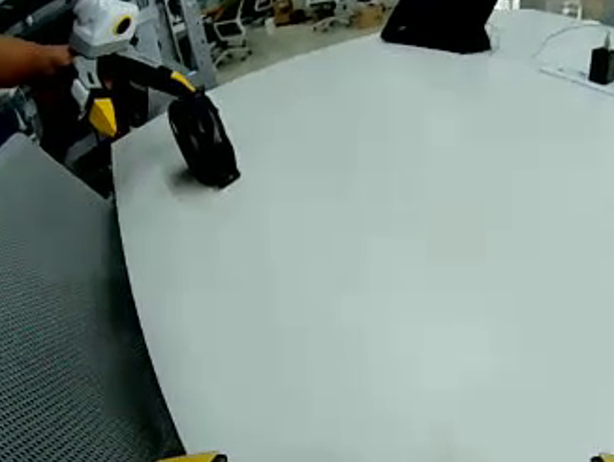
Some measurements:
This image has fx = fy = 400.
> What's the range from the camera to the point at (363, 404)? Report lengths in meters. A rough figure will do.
0.18 meters
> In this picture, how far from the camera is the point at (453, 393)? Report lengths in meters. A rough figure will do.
0.17 meters
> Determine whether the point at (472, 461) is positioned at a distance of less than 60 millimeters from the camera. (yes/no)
no
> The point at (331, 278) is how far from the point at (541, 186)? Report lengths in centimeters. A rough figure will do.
18 centimeters
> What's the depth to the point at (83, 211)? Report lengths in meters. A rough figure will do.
0.40 meters
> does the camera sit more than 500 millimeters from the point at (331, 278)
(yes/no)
no
